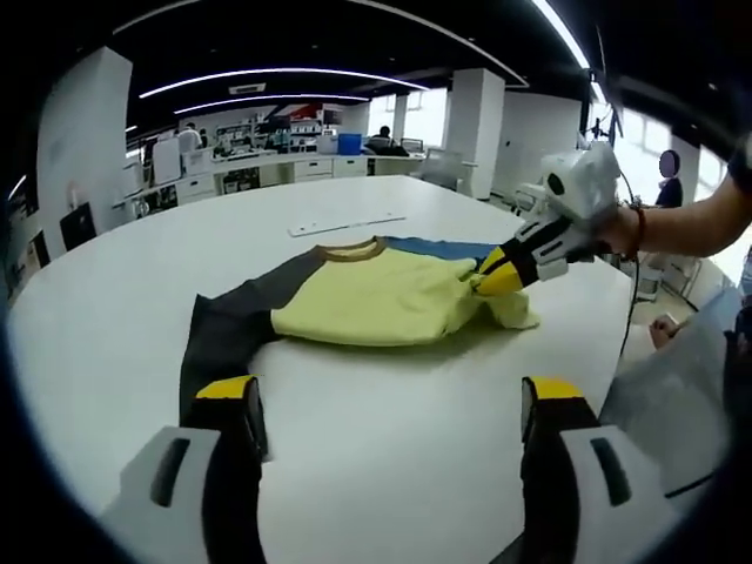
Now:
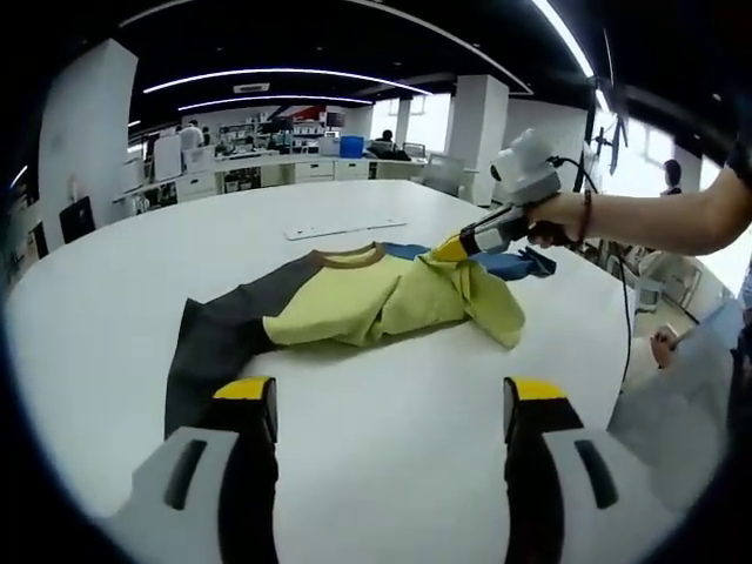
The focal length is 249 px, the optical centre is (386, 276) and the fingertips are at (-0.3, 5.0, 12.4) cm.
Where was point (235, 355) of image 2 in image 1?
[245, 345]
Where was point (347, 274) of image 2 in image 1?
[350, 267]
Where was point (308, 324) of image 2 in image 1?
[314, 316]
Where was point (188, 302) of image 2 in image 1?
[198, 298]
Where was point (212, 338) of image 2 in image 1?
[221, 331]
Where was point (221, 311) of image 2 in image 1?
[230, 305]
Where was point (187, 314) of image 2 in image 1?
[197, 309]
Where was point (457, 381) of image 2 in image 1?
[465, 370]
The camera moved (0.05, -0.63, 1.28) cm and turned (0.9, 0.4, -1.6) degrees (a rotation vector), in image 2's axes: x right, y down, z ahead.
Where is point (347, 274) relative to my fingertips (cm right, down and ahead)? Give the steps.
Same point in image 1: (350, 267)
Lens distortion: small
With the camera's turn undone = (350, 267) rotated by (-0.9, -0.4, 1.6) degrees = (348, 270)
Shift in y = 270 − 274 = -4 px, too small to triangulate
Depth by eye ≈ 37.1 cm
Right of the camera = (x − centre x) × depth ÷ focal length = (347 − 386) × 37.1 ÷ 249 = -5.8 cm
Down from the camera = (y − centre y) × depth ÷ focal length = (274 − 276) × 37.1 ÷ 249 = -0.3 cm
Offset = (right, down, depth) − fingertips = (-5.8, -0.3, 37.1) − (-0.3, 5.0, 12.4) = (-5.5, -5.3, 24.7) cm
Between the fingers? no
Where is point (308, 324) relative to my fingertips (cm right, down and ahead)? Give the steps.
Same point in image 1: (314, 316)
Lens distortion: small
With the camera's turn undone = (314, 316) rotated by (-0.9, -0.4, 1.6) degrees = (311, 318)
Shift in y = 318 − 324 = -6 px, too small to triangulate
Depth by eye ≈ 23.6 cm
Right of the camera ≈ -7.8 cm
Down from the camera ≈ 4.8 cm
Offset = (right, down, depth) − fingertips = (-7.8, 4.8, 23.6) − (-0.3, 5.0, 12.4) = (-7.5, -0.2, 11.2) cm
Between the fingers? no
